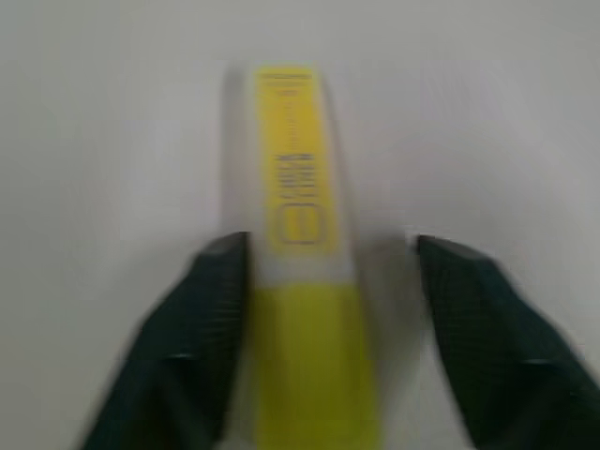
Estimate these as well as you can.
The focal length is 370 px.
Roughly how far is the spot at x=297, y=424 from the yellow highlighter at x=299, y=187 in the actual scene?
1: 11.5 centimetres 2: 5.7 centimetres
2
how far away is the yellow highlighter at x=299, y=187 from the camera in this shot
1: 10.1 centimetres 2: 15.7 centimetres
1
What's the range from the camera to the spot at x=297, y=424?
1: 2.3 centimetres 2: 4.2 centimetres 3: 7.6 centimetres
3
